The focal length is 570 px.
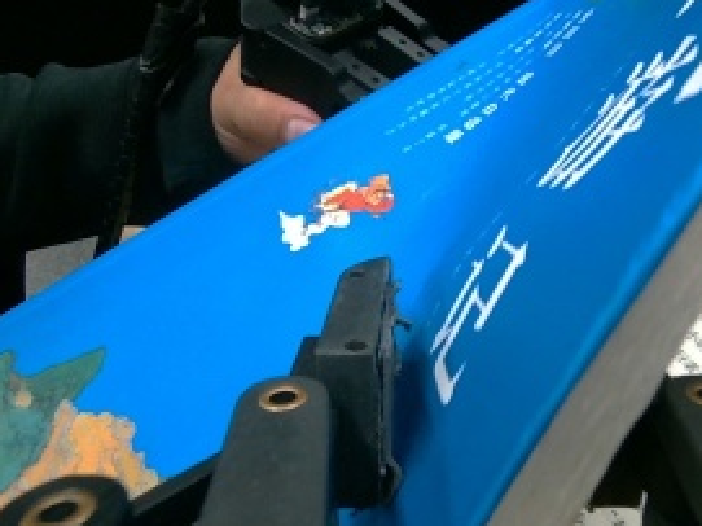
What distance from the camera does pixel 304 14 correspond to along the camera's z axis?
0.23 metres

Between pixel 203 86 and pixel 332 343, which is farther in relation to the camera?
pixel 203 86

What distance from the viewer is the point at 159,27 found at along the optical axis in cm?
28.3

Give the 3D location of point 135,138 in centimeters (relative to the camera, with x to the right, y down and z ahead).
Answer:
(-11.1, -6.5, 31.0)

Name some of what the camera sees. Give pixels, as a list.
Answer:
- tilted cover (231, 291)

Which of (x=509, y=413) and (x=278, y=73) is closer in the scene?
(x=509, y=413)

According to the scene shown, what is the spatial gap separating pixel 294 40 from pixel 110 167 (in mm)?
155

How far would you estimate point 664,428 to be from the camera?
6.4 centimetres

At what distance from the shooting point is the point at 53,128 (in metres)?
0.33

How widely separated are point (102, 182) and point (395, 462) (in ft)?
0.99

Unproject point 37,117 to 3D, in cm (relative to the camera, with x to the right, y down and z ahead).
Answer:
(-16.8, -7.9, 32.7)

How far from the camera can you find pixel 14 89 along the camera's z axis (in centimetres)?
34.0

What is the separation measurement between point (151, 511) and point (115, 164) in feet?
0.96

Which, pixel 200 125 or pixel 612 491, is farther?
pixel 200 125

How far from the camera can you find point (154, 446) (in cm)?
13.5

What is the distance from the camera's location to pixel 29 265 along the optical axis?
476 mm

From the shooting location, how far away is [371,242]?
0.15 m
